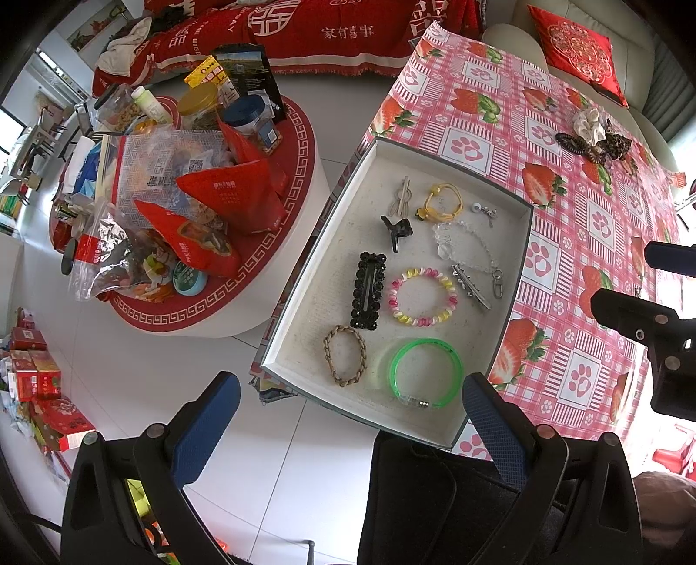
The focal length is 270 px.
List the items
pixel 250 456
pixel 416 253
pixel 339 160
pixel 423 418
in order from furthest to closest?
pixel 339 160 > pixel 250 456 > pixel 416 253 > pixel 423 418

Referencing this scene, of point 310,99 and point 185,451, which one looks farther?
point 310,99

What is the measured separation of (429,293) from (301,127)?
1.802 feet

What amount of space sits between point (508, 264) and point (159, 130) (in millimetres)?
750

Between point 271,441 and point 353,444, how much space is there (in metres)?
0.274

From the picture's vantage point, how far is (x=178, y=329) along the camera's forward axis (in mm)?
508

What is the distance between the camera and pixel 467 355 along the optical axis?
10.11 inches

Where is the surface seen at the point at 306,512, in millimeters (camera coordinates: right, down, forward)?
(-159, 777, 725)

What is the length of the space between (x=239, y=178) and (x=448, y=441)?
43.5 cm

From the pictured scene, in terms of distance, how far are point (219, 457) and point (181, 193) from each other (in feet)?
2.916

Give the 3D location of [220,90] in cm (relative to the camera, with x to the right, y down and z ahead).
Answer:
(-31.0, -49.2, 43.9)

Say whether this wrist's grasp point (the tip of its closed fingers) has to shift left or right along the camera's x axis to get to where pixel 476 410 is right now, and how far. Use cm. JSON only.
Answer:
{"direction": "right", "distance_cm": 4.9}

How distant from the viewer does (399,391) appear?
0.840 ft

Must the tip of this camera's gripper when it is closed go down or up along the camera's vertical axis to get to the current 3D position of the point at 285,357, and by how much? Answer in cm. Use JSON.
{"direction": "down", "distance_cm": 2.9}

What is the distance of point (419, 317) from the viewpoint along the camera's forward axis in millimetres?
267

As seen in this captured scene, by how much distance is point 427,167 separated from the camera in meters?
0.284

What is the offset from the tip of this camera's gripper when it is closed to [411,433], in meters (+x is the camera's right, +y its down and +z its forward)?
(0.059, 0.097, 0.100)

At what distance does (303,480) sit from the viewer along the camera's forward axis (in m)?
0.749

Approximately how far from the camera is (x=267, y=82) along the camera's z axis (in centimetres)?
43.3

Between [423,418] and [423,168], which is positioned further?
[423,168]

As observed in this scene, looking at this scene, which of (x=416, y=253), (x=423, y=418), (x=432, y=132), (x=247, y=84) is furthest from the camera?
(x=247, y=84)

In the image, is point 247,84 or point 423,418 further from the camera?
point 247,84

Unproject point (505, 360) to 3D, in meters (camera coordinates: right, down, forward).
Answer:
(0.174, 0.071, 0.260)

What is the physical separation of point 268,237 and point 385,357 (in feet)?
1.213

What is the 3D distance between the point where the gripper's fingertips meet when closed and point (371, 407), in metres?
0.150

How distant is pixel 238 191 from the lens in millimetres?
373

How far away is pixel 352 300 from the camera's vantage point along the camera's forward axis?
0.277 m
